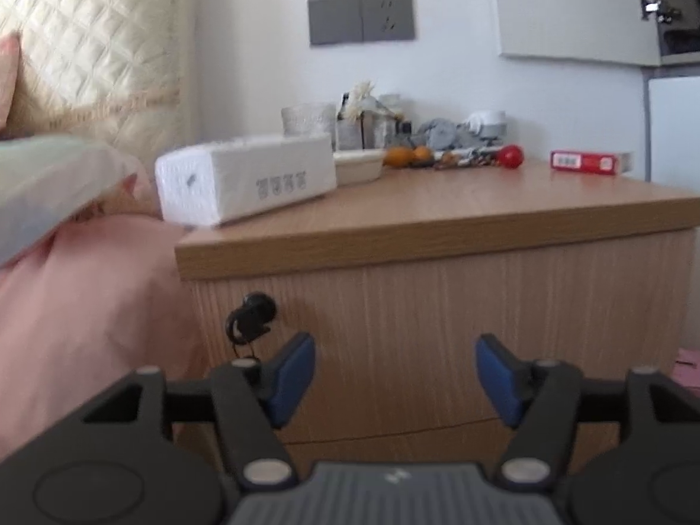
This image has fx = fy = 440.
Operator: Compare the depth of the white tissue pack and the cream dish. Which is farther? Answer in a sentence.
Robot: My answer is the cream dish.
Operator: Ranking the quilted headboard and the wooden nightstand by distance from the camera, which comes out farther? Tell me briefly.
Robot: The quilted headboard.
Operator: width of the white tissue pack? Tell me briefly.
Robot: 6 cm, roughly.
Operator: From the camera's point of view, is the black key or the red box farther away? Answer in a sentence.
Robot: The red box is the farther one.
